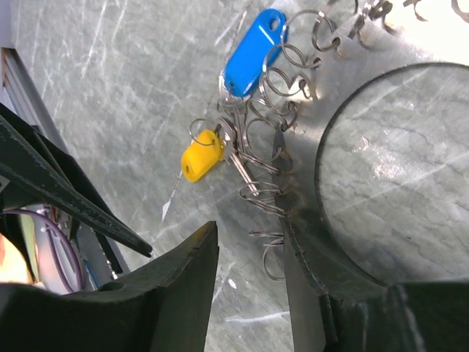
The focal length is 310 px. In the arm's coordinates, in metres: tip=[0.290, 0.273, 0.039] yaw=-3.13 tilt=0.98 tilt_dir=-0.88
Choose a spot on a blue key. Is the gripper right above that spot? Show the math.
Blue key: at (242, 71)
Spot straight below the gripper: (284, 217)
Error right in the image ≈ -0.024 m
Error up in the image ≈ 0.077 m
Image right, in the arm's axes = (cos(yaw), sin(yaw)) = (cos(-3.13), sin(-3.13)) = (-1.000, -0.012)
Image up, in the arm's axes = (-sin(yaw), cos(yaw)) = (0.012, -1.000)
Move = error right × image right + error up × image up = -0.024 × (-1.000, -0.012) + 0.077 × (0.012, -1.000) = (0.025, -0.077) m
Target = tip + move = (0.290, 0.273) + (0.025, -0.077) = (0.315, 0.196) m
Length of the move = √(0.025² + (-0.077)²) = 0.081 m
Lined up (within 0.02 m)? 0.081 ≥ 0.02, so no
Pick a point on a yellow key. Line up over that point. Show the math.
Yellow key: at (200, 158)
Spot straight below the gripper: (284, 217)
Error right in the image ≈ -0.066 m
Error up in the image ≈ 0.029 m
Image right, in the arm's axes = (cos(yaw), sin(yaw)) = (cos(-3.13), sin(-3.13)) = (-1.000, -0.012)
Image up, in the arm's axes = (-sin(yaw), cos(yaw)) = (0.012, -1.000)
Move = error right × image right + error up × image up = -0.066 × (-1.000, -0.012) + 0.029 × (0.012, -1.000) = (0.066, -0.028) m
Target = tip + move = (0.290, 0.273) + (0.066, -0.028) = (0.356, 0.245) m
Length of the move = √(0.066² + (-0.028)²) = 0.072 m
Already lined up (within 0.02 m)? 0.072 ≥ 0.02, so no
